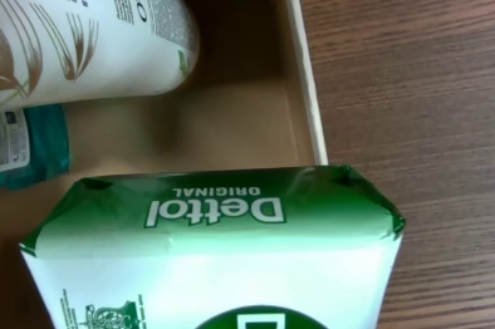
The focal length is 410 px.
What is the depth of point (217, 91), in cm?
21.9
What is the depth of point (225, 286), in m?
0.06
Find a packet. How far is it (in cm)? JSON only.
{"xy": [210, 271], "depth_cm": 5.9}
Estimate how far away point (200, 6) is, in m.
0.21
